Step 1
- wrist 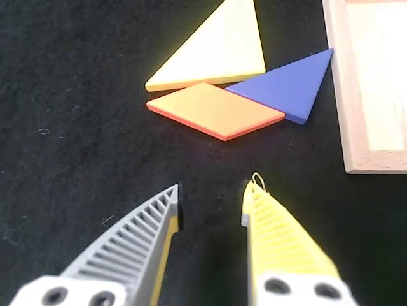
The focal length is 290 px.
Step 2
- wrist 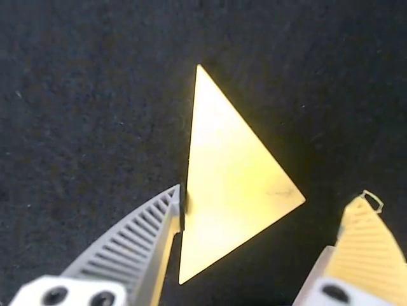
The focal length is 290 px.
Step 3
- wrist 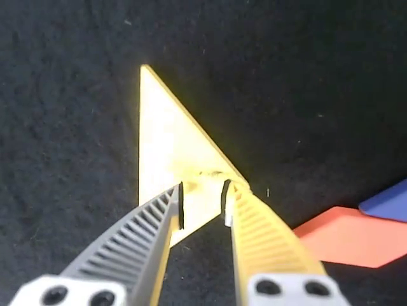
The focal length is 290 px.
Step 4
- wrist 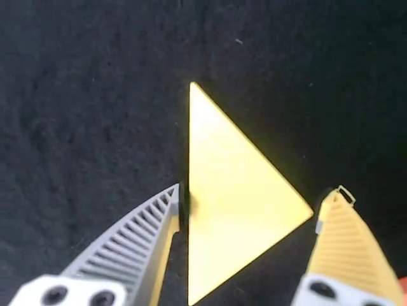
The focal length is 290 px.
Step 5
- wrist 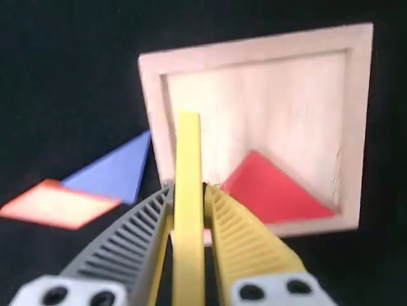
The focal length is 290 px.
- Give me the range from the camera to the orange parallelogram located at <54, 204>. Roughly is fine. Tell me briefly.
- The camera is 18 cm from the orange parallelogram located at <54, 204>.
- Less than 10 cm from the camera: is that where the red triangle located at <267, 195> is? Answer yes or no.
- No.
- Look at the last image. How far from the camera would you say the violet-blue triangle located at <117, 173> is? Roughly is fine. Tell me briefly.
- It's about 18 cm away.
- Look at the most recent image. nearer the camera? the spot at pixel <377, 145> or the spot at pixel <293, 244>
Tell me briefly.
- That would be the spot at pixel <377, 145>.
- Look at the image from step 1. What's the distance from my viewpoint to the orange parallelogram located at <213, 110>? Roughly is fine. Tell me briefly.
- Looks like 16 cm.
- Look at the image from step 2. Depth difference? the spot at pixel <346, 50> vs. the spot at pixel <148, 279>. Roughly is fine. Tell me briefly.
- Around 2 cm deeper.
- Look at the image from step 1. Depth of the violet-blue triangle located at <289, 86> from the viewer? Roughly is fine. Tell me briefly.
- Roughly 16 cm from the viewpoint.
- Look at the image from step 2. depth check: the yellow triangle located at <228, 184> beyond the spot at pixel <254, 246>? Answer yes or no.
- No.
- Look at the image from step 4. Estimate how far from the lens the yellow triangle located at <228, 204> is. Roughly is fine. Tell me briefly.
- Somewhere near 11 cm.
